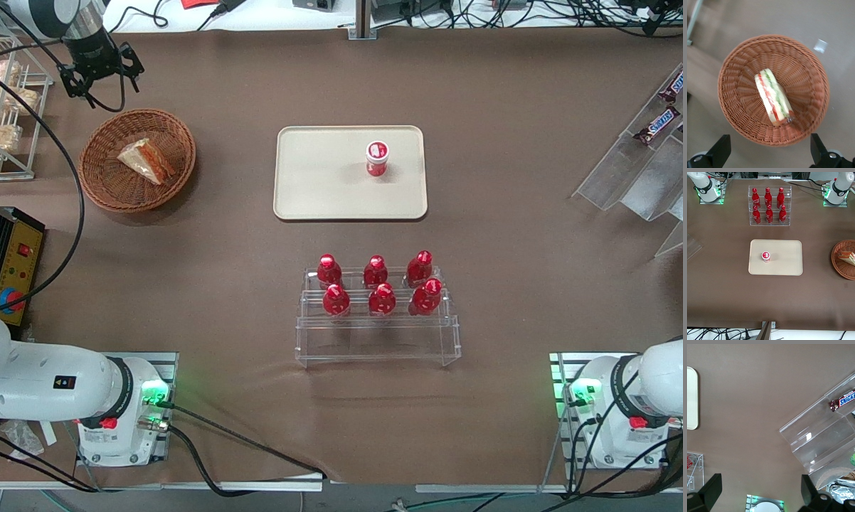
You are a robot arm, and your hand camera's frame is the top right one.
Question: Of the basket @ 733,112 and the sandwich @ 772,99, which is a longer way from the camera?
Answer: the basket

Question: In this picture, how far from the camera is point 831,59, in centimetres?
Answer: 35.9cm

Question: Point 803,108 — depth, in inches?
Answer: 14.9in

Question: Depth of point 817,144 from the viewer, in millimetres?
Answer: 117mm

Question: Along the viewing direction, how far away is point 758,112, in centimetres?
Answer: 41.1cm

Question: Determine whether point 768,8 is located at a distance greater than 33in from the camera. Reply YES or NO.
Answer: NO

